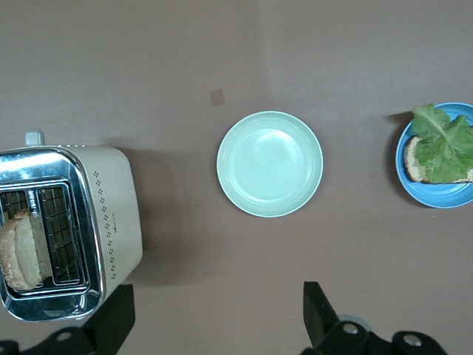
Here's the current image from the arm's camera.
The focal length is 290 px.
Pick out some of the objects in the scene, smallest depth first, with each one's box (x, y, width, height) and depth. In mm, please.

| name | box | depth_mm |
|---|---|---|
| bread slice | [0, 210, 52, 80] | 369 |
| white chrome toaster | [0, 130, 143, 192] | 390 |
| green lettuce leaf | [412, 104, 61, 79] | 519 |
| bread slice | [404, 136, 69, 47] | 541 |
| blue plate | [395, 102, 78, 107] | 555 |
| mint green plate | [217, 111, 106, 106] | 557 |

